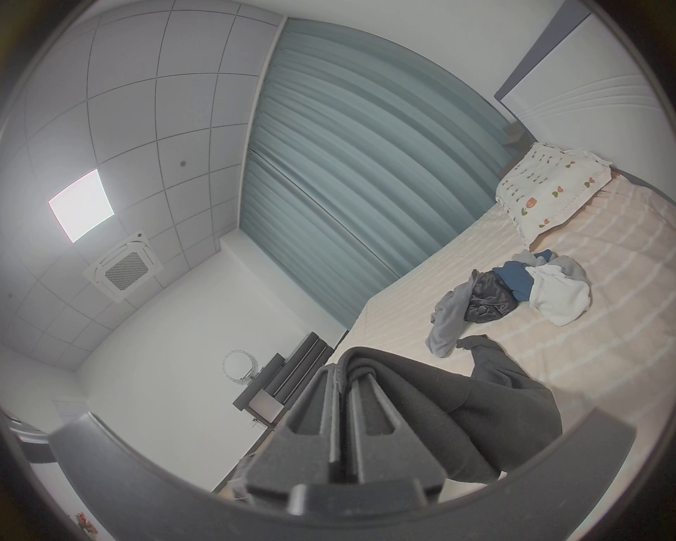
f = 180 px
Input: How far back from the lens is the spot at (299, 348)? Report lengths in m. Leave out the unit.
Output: 2.73
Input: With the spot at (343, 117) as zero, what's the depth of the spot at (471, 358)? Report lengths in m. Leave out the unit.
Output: -0.90
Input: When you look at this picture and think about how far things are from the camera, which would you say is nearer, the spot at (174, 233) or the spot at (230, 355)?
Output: spot at (174, 233)
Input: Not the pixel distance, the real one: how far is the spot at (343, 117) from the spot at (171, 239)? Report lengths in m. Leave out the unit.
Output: 2.65
